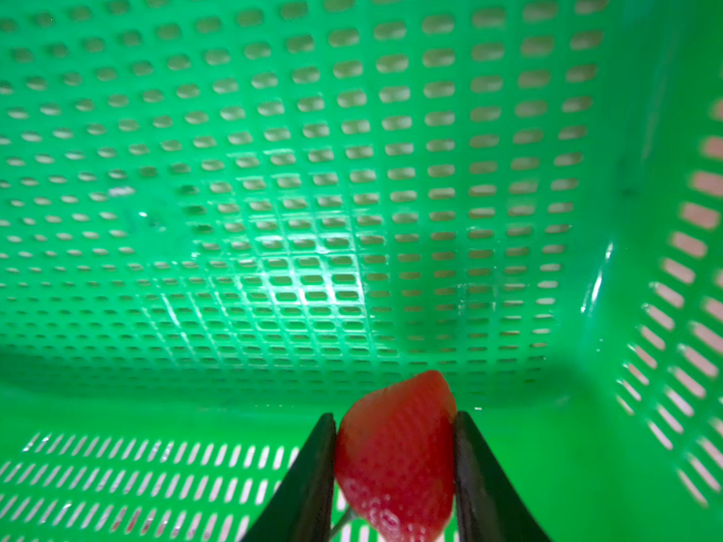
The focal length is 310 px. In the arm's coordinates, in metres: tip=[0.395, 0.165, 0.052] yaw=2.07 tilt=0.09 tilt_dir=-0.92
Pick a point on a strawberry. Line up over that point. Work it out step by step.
Strawberry: pixel (395, 467)
Going straight down, the gripper lands at: (390, 435)
Offset right in the image ≈ 0.002 m
Offset up in the image ≈ 0.004 m
Image right, in the arm's axes = (cos(yaw), sin(yaw)) = (cos(2.07), sin(2.07)) = (-0.479, 0.878)
Image up, in the arm's axes = (-sin(yaw), cos(yaw)) = (-0.878, -0.479)
Move = offset right * image right + offset up * image up = 0.002 * (-0.479, 0.878) + 0.004 * (-0.878, -0.479) = (-0.004, 0.000) m
Target = tip + move = (0.395, 0.165) + (-0.004, 0.000) = (0.391, 0.165) m
Length of the move = sqrt((-0.004)^2 + 0.000^2) = 0.004 m
Lined up to begin with (within 0.02 m)? 0.004 < 0.02, so yes
